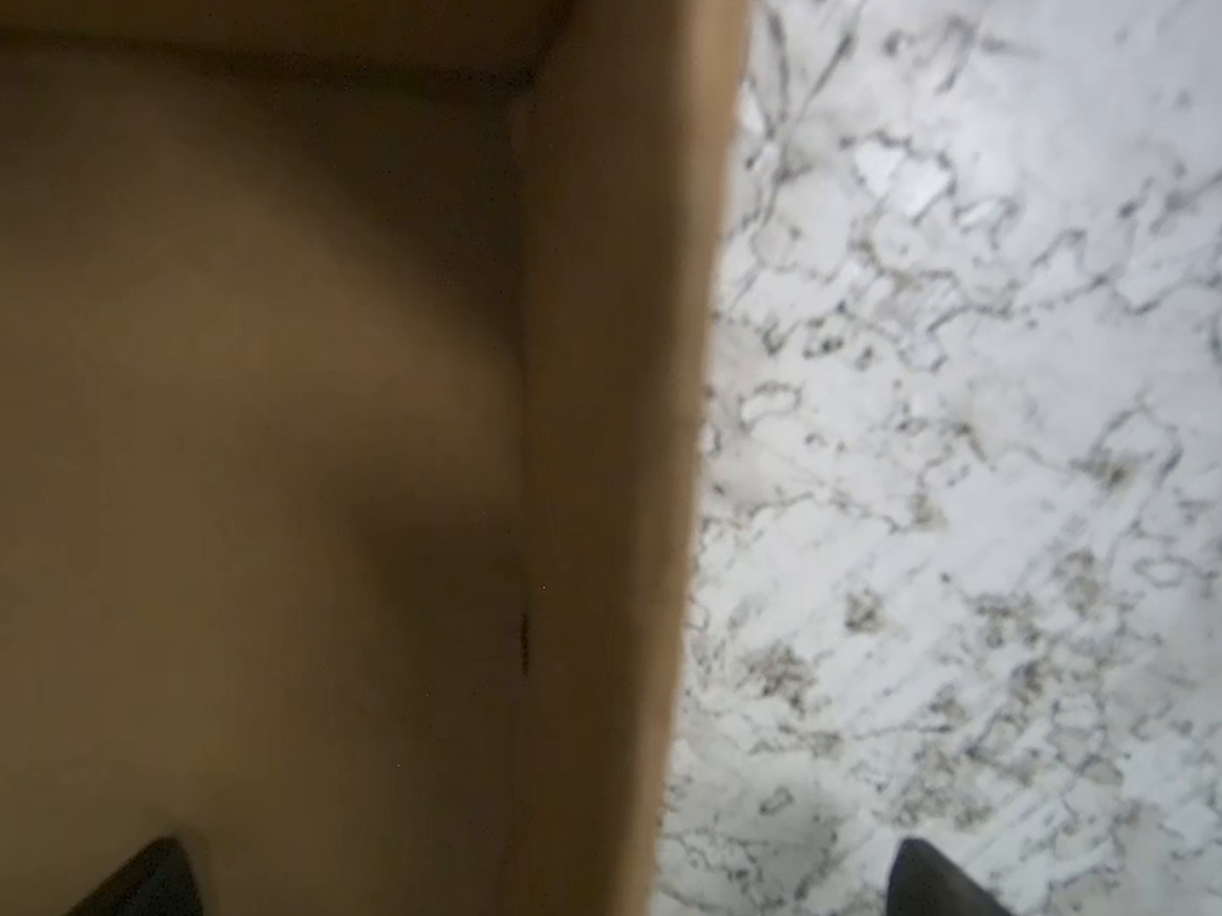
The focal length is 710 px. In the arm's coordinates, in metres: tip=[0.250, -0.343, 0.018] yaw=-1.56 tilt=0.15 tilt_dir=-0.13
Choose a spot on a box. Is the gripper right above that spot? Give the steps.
Box: at (108, 219)
Going straight down, the gripper lands at: (526, 836)
Gap right in the image ≈ -0.044 m
Gap up in the image ≈ 0.078 m
Image right, in the arm's axes = (cos(yaw), sin(yaw)) = (cos(-1.56), sin(-1.56)) = (0.011, -1.000)
Image up, in the arm's axes = (-sin(yaw), cos(yaw)) = (1.000, 0.011)
Move = gap right * image right + gap up * image up = -0.044 * (0.011, -1.000) + 0.078 * (1.000, 0.011) = (0.078, 0.045) m
Target = tip + move = (0.250, -0.343) + (0.078, 0.045) = (0.328, -0.298) m
Length of the move = sqrt(0.078^2 + 0.045^2) = 0.090 m
Lined up (within 0.02 m)? 0.090 >= 0.02, so no
